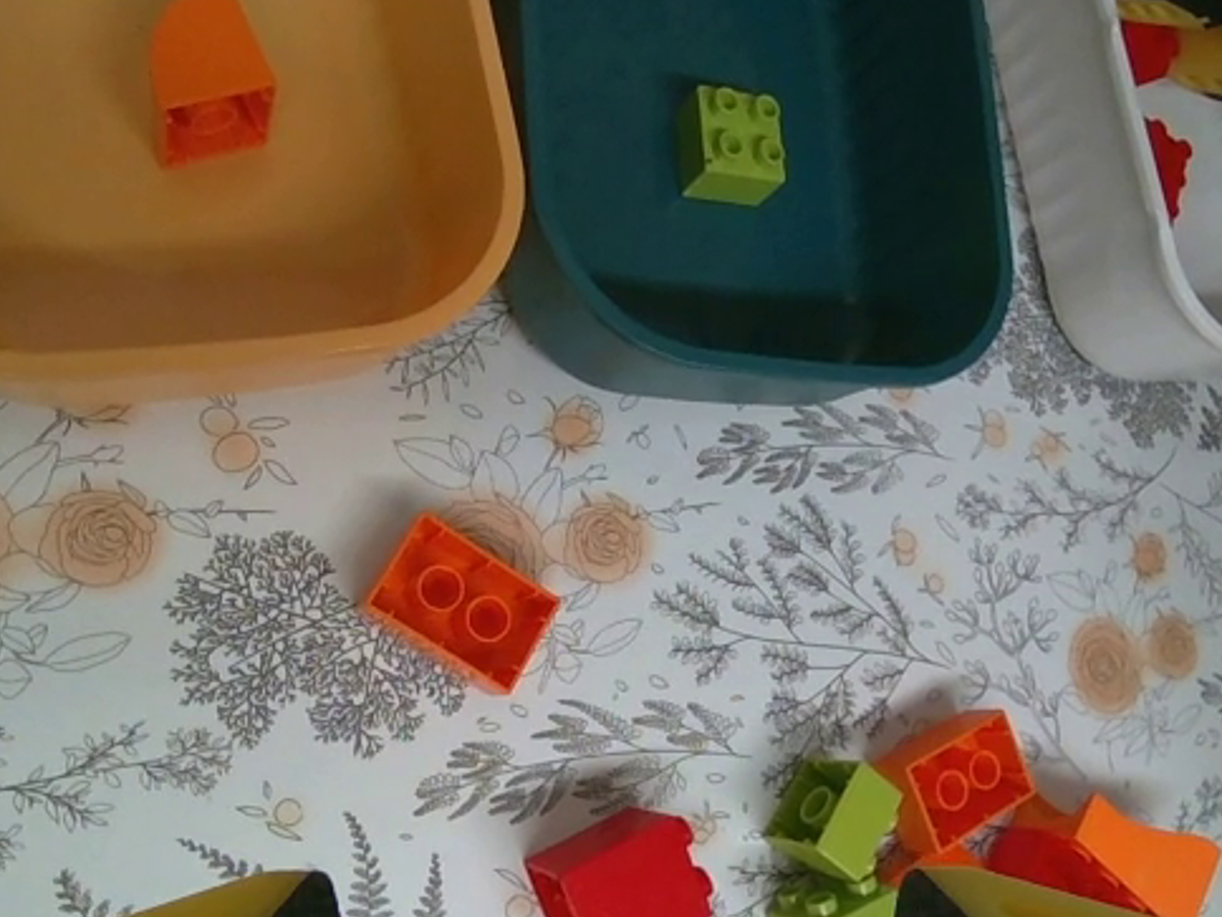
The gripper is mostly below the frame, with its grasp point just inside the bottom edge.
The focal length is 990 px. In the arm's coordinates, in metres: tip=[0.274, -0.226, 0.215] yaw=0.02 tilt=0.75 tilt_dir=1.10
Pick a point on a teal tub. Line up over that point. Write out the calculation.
Teal tub: at (932, 327)
Where the gripper would land: (323, 810)
Gap right in the image ≈ 0.187 m
Gap up in the image ≈ 0.153 m
Image right, in the arm's axes = (cos(yaw), sin(yaw)) = (cos(0.02), sin(0.02)) = (1.000, 0.020)
Image up, in the arm's axes = (-sin(yaw), cos(yaw)) = (-0.020, 1.000)
Move = gap right × image right + gap up × image up = 0.187 × (1.000, 0.020) + 0.153 × (-0.020, 1.000) = (0.184, 0.157) m
New position = tip + move = (0.274, -0.226) + (0.184, 0.157) = (0.458, -0.069) m
Distance to move = √(0.184² + 0.157²) = 0.242 m
Already lined up (within 0.02 m)? 0.242 ≥ 0.02, so no
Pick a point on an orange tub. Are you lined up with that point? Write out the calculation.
Orange tub: at (427, 251)
Where the gripper would land: (323, 810)
Gap right in the image ≈ 0.021 m
Gap up in the image ≈ 0.162 m
Image right, in the arm's axes = (cos(yaw), sin(yaw)) = (cos(0.02), sin(0.02)) = (1.000, 0.020)
Image up, in the arm's axes = (-sin(yaw), cos(yaw)) = (-0.020, 1.000)
Move = gap right × image right + gap up × image up = 0.021 × (1.000, 0.020) + 0.162 × (-0.020, 1.000) = (0.018, 0.162) m
New position = tip + move = (0.274, -0.226) + (0.018, 0.162) = (0.292, -0.064) m
Distance to move = √(0.018² + 0.162²) = 0.163 m
Lined up (within 0.02 m)? 0.163 ≥ 0.02, so no
